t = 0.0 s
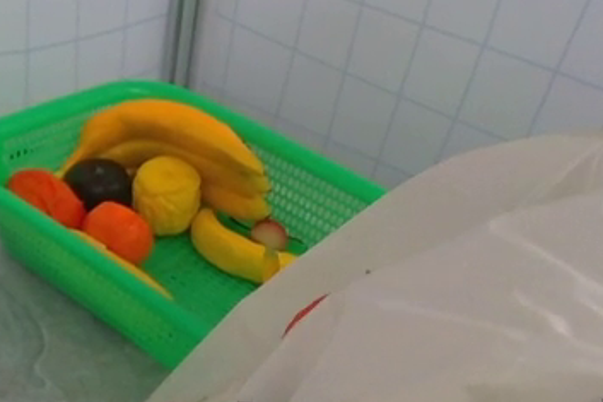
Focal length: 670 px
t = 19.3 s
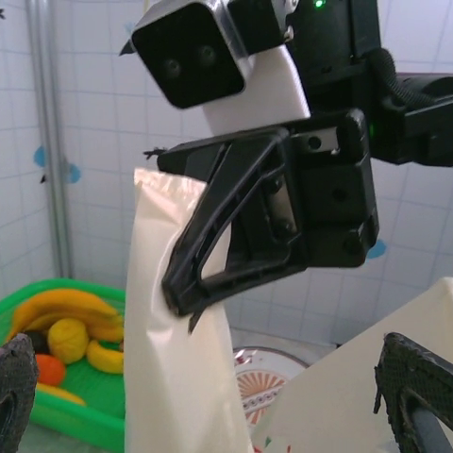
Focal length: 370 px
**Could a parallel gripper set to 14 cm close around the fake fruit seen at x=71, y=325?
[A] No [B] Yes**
[B] Yes

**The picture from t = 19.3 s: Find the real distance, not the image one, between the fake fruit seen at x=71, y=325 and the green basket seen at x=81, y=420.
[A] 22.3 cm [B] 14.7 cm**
[A] 22.3 cm

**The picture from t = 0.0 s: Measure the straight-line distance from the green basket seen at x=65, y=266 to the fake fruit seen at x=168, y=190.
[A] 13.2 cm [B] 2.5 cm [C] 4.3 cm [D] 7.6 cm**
[A] 13.2 cm

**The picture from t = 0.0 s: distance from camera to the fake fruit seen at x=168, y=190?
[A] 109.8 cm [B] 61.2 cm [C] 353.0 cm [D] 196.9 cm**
[B] 61.2 cm

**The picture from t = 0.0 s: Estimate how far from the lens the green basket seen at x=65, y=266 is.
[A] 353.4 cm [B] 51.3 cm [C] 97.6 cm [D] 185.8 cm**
[B] 51.3 cm

